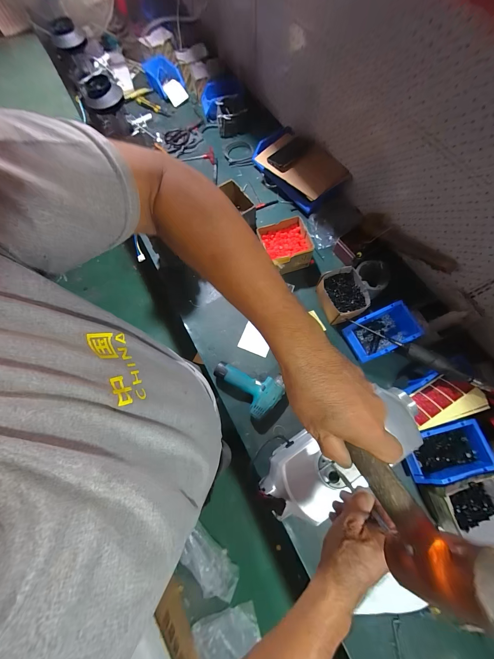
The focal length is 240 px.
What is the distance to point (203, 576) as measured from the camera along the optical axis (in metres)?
1.13

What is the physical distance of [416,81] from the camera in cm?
55.6

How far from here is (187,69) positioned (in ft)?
3.45

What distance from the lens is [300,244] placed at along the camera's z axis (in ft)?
2.61

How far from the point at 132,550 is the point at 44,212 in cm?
24.3

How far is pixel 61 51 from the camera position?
0.83 m

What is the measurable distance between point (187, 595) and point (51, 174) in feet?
5.44

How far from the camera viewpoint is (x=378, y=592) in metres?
0.57

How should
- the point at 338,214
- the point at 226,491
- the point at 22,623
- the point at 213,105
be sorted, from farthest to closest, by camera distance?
the point at 226,491, the point at 213,105, the point at 338,214, the point at 22,623

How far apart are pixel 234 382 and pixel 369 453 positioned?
19.13 inches

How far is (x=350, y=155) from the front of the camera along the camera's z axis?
78.8cm

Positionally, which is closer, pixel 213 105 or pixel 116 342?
pixel 116 342

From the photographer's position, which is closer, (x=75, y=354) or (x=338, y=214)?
(x=75, y=354)

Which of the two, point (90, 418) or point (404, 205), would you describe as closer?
point (90, 418)

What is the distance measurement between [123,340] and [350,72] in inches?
37.22

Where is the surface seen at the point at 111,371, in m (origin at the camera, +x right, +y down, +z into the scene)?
(-0.115, 0.035, 0.205)

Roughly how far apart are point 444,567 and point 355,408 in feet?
0.45

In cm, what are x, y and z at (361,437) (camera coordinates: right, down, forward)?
(9.9, 9.4, 21.1)

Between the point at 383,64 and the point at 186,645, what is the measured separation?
2.14 m

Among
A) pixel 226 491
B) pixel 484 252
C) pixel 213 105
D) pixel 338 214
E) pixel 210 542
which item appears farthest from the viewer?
pixel 226 491

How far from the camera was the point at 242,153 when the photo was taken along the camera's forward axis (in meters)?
1.01

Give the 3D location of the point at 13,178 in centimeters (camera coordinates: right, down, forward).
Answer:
(-14.1, -9.1, 14.6)

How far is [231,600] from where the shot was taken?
109.1cm
